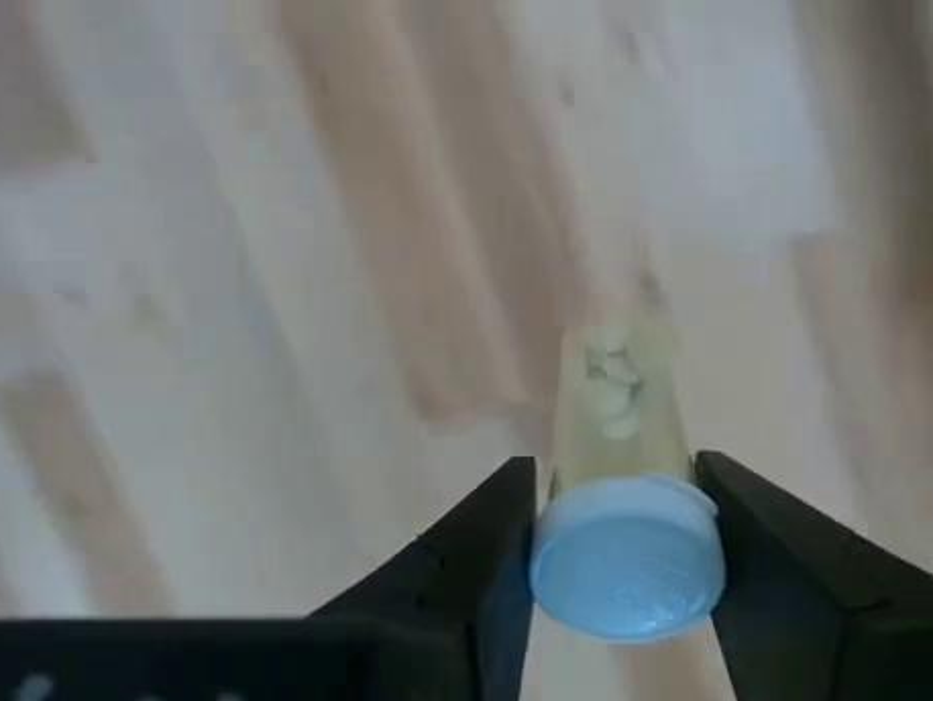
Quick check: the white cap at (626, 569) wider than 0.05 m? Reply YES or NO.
NO
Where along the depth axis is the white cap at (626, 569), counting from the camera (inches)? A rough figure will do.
around 3 in
